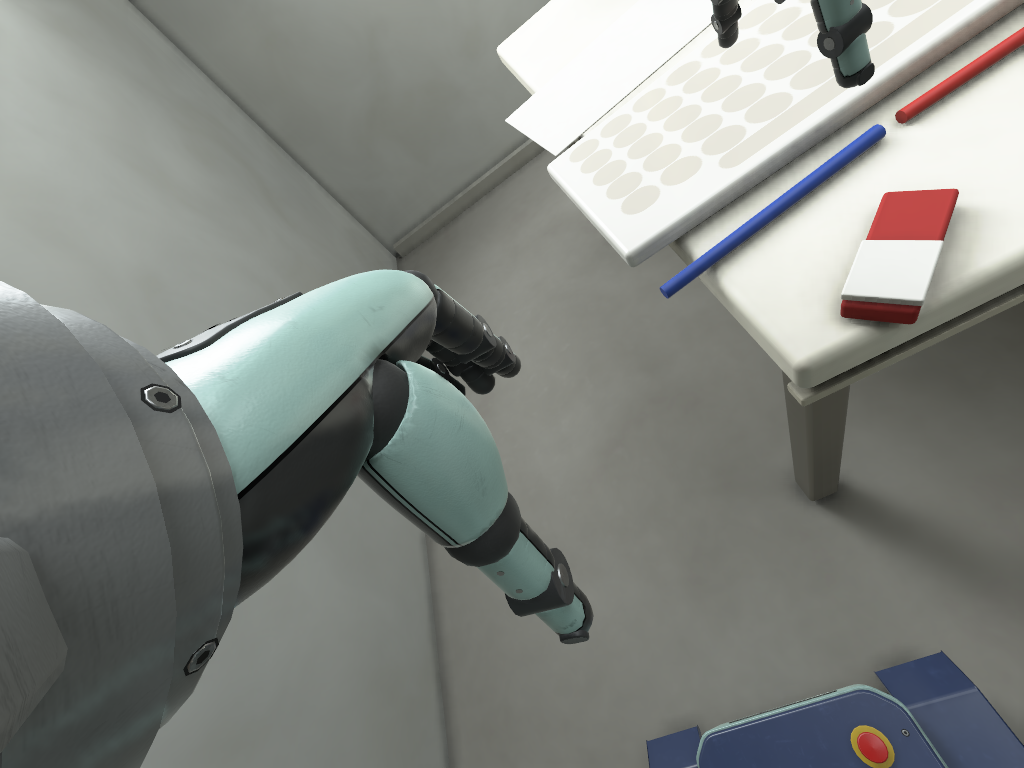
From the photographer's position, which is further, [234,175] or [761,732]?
[234,175]

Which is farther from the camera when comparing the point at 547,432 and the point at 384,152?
the point at 384,152

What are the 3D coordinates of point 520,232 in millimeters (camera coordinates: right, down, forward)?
(40, -721, 2022)

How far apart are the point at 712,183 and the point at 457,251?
188.7 cm

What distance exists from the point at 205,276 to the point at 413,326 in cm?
141.5

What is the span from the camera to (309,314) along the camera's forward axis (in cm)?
8.3

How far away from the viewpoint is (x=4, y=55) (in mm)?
1023

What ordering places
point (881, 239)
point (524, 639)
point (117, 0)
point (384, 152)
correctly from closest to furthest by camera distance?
point (881, 239)
point (524, 639)
point (117, 0)
point (384, 152)

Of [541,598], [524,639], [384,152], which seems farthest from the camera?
[384,152]

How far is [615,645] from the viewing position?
99.8 cm

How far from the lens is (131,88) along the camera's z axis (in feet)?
4.42

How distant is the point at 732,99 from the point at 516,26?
185.9 cm

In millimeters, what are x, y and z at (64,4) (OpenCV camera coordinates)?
(-1353, -1147, 1285)

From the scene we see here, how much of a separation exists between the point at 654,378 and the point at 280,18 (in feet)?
6.68

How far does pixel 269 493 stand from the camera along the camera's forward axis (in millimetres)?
59

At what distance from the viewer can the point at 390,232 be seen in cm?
246.0

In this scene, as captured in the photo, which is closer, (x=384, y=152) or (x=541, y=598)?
(x=541, y=598)

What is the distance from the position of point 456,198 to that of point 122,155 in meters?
1.47

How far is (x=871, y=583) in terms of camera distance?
823 mm

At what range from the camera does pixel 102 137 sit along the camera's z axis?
114.8cm

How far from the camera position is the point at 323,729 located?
2.803ft

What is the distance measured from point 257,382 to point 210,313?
1.35 meters

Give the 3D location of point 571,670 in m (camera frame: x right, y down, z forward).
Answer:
(0.143, 0.688, 1.021)
